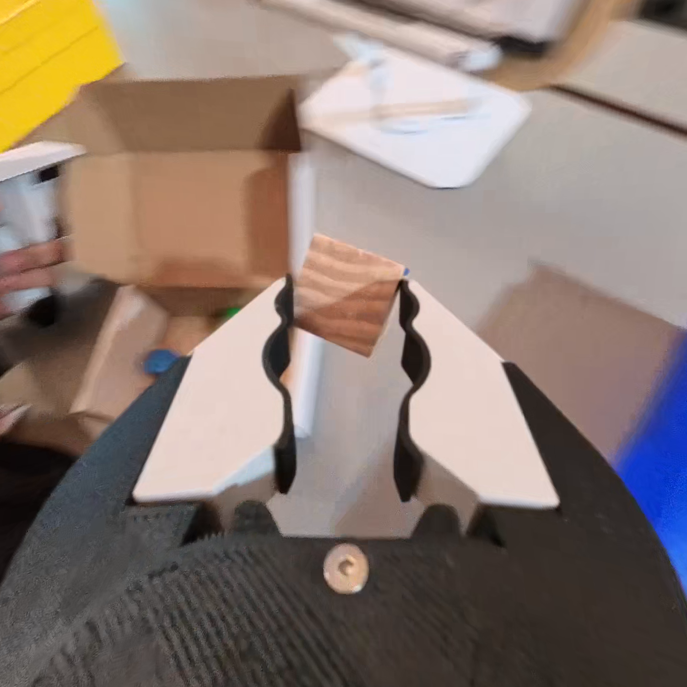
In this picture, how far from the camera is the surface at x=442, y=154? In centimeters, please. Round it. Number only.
39

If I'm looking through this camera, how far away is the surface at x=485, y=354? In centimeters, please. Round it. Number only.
9

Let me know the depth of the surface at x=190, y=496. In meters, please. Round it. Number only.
0.07

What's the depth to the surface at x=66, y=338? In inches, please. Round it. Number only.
14

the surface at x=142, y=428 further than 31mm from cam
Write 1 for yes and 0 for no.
1

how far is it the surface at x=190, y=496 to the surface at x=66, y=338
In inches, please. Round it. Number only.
15

